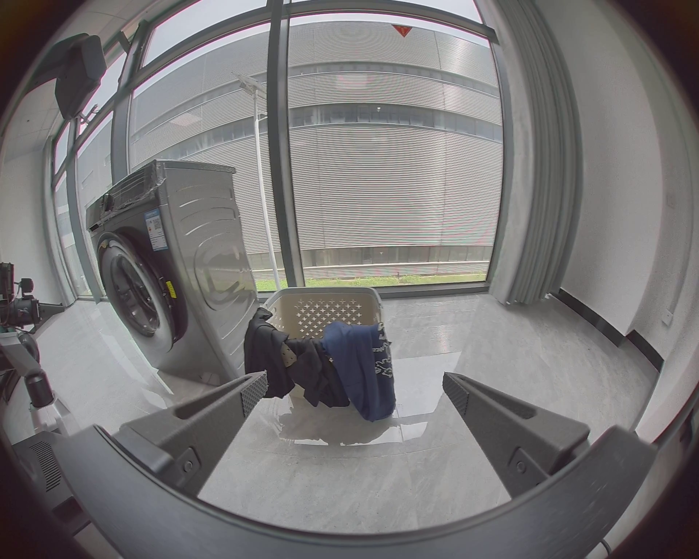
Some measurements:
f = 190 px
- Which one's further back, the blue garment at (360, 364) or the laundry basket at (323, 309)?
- the laundry basket
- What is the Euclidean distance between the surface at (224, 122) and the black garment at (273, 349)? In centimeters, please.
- I'd say 133.6 cm.
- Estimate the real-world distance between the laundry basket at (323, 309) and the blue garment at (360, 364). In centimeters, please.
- 31.9 cm or so.
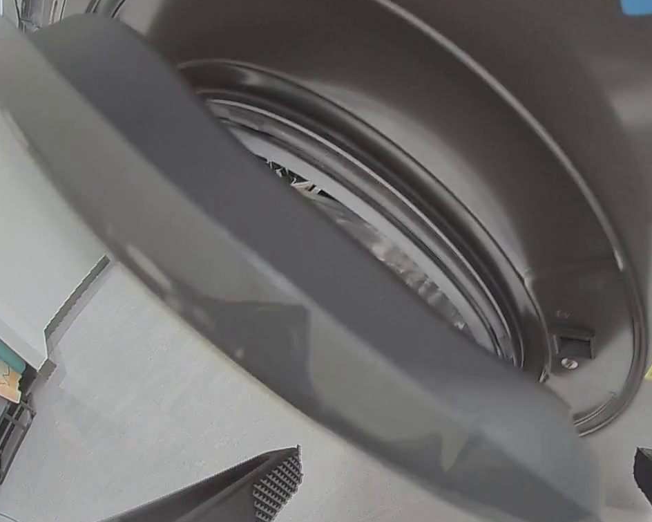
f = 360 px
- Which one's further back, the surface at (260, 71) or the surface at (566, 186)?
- the surface at (260, 71)
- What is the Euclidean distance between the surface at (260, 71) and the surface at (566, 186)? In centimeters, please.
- I'd say 11.3 cm.
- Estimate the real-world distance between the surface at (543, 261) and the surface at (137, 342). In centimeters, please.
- 175.7 cm or so.
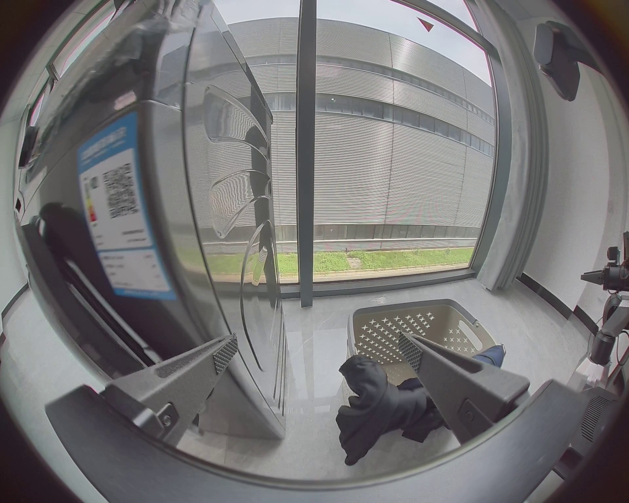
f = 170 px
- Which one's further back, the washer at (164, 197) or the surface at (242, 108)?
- the surface at (242, 108)
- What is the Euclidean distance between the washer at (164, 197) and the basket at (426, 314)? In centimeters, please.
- I'd say 63.4 cm.
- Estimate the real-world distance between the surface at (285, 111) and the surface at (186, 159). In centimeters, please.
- 78.3 cm or so.
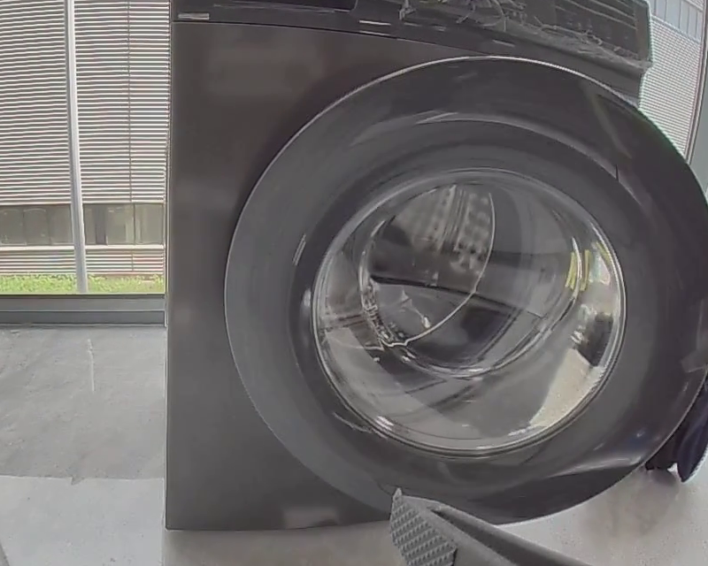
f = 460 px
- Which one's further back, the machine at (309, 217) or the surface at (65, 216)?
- the surface at (65, 216)
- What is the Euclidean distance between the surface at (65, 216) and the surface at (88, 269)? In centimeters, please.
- I'd say 17.0 cm.
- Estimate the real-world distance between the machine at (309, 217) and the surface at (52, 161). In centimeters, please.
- 91.5 cm or so.
